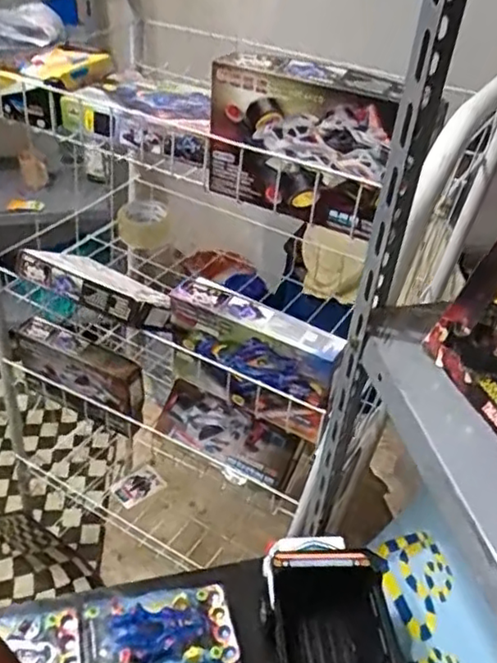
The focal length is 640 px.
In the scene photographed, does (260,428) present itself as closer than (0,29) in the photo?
Yes

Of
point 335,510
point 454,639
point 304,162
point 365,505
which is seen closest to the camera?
point 304,162

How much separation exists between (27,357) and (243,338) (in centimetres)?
49.4

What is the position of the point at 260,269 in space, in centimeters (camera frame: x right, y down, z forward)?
(4.1, -21.4, 219.0)

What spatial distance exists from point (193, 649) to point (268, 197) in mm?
509

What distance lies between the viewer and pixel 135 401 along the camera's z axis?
1.050 metres

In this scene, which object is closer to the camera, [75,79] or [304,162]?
[304,162]

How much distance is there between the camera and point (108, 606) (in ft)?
2.410

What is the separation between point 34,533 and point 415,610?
103.1cm

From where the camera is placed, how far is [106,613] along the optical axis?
72.9 cm

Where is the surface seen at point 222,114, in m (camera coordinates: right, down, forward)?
(-0.028, -0.231, 0.681)

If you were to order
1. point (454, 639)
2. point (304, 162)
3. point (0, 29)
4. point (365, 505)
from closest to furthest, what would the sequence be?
point (304, 162) < point (454, 639) < point (0, 29) < point (365, 505)

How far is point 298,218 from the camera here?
694 mm

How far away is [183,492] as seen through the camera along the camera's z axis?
180.6 cm

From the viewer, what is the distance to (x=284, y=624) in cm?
75.5

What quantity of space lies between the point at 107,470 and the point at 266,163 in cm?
138.3

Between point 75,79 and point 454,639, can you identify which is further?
point 75,79

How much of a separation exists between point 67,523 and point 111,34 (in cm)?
136.3

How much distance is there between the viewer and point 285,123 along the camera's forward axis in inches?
25.72

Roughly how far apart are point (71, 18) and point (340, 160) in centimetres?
152.4

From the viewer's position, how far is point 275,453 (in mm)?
999

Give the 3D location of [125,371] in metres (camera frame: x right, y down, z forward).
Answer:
(-0.195, 0.063, 1.005)

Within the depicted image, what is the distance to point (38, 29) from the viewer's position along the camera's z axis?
1620 mm
